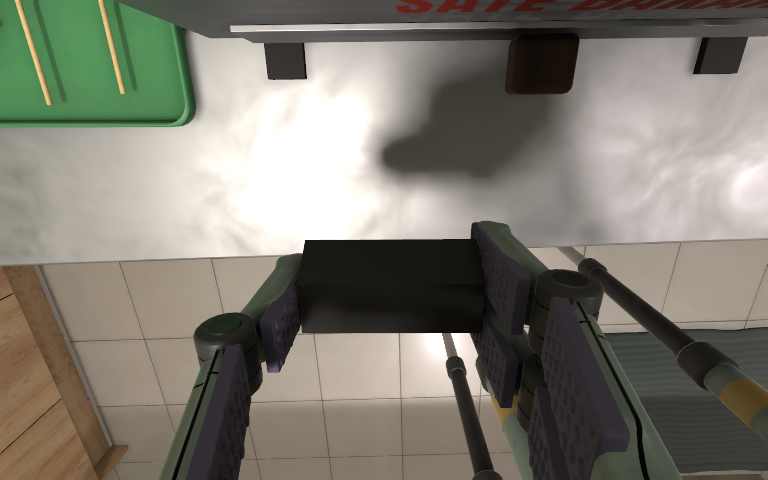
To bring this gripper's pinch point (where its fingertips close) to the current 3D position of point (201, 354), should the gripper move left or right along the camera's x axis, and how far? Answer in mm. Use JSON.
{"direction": "left", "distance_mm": 48}

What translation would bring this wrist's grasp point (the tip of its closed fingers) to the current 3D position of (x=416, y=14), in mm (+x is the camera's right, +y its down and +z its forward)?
(11, -111, 16)

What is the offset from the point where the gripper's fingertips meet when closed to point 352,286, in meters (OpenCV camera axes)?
(-0.013, -0.004, -0.012)

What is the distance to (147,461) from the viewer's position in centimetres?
148.3

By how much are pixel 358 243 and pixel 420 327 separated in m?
0.037

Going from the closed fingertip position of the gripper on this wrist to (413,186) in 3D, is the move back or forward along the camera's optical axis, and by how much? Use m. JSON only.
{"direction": "forward", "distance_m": 0.138}

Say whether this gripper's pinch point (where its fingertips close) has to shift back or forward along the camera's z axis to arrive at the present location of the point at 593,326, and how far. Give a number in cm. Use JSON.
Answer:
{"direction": "back", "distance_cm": 5.2}

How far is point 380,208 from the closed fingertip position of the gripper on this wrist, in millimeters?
151

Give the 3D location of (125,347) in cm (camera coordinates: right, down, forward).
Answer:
(-93.0, 38.7, 128.2)

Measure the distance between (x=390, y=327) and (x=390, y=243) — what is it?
0.096 ft

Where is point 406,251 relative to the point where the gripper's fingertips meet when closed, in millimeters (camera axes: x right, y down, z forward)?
(5, -15, -3)

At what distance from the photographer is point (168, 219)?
0.276 metres

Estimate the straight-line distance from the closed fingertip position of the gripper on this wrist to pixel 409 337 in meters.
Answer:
1.186

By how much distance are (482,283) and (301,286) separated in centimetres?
6.0

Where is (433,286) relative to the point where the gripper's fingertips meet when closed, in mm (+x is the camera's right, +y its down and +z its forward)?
(14, -4, -12)

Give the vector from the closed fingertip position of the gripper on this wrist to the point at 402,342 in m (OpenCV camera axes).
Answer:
(0.064, 0.347, 1.145)

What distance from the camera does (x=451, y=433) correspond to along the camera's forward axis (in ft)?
4.681

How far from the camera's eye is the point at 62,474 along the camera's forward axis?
3.810ft

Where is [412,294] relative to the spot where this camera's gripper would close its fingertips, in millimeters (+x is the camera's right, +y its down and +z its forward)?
(7, -1, -11)

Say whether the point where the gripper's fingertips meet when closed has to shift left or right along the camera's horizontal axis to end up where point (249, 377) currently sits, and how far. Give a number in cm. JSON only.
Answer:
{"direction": "left", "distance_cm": 3.8}
